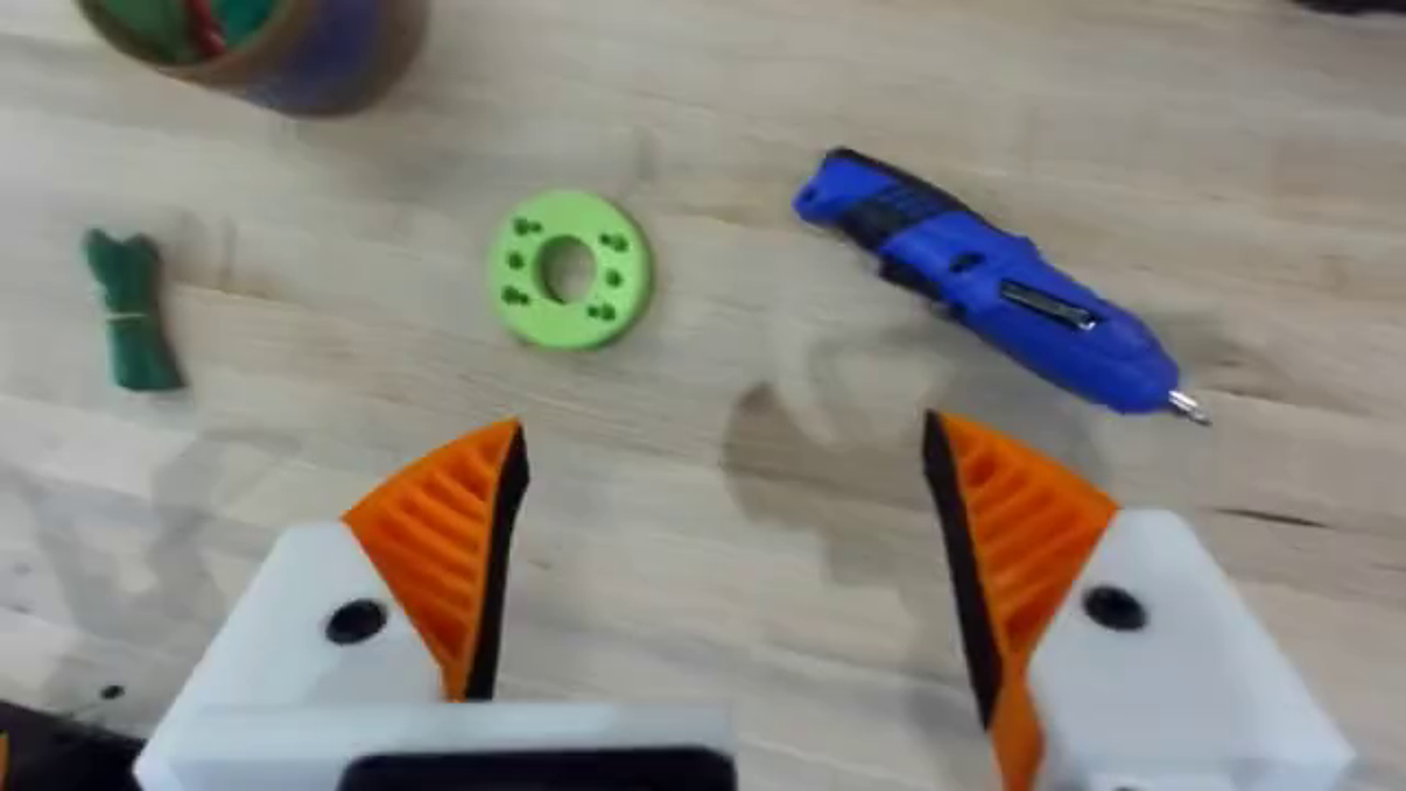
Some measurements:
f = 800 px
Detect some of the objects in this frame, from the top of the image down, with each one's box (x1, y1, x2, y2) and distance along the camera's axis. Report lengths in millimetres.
blue and brown cup: [77, 0, 428, 116], 414 mm
blue utility knife: [795, 149, 1210, 424], 391 mm
green plastic ring: [488, 191, 652, 349], 439 mm
green rubber-banded bundle: [83, 231, 185, 391], 488 mm

